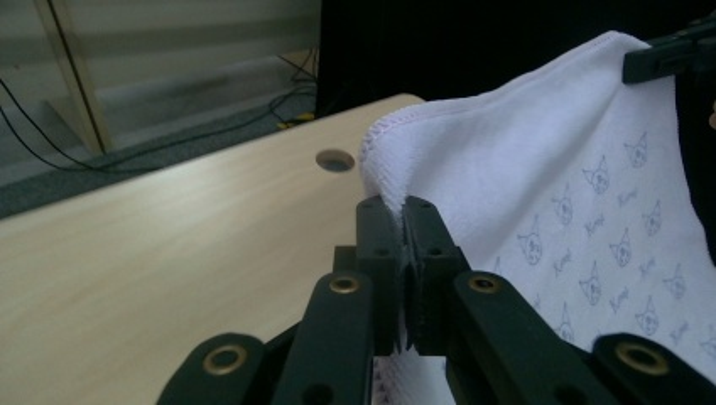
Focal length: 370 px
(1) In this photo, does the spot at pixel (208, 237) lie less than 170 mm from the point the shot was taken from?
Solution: No
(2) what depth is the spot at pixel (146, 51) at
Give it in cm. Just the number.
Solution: 126.7
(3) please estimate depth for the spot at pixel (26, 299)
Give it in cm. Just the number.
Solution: 26.9
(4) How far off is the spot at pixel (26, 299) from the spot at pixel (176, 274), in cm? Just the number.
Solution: 10.1
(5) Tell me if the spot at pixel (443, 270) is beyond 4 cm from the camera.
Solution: Yes
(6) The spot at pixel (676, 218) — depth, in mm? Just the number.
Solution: 286
